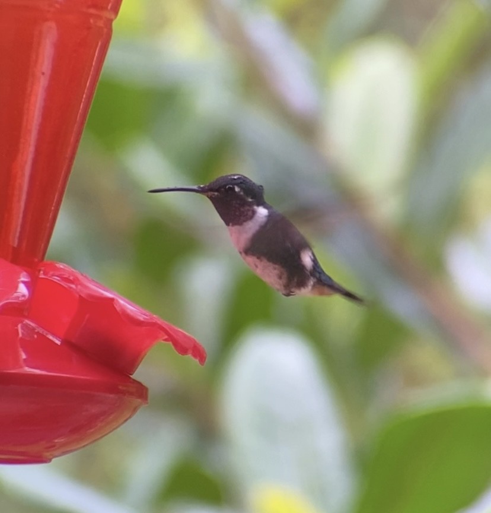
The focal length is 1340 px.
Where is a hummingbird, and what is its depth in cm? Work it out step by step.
Position in the image: (267, 238)
Opposite edges: (207, 183), (362, 303)
Span in pixels = √((362 - 207)² + (303 - 183)²) = 196 px
True span ≈ 5.3 cm
Distance = focal length × true span / span in pixels = 1340 × 5.3 / 196 = 36.2 cm
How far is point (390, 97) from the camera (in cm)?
74.2
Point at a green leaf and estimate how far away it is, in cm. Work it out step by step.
Position in the image: (374, 116)
Opposite edges: (376, 39), (378, 208)
Span in pixels = √((378 - 376)² + (208 - 39)²) = 169 px
True span ≈ 9.4 cm
Distance = focal length × true span / span in pixels = 1340 × 9.4 / 169 = 74.5 cm
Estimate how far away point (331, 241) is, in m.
0.716
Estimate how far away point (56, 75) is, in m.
0.345
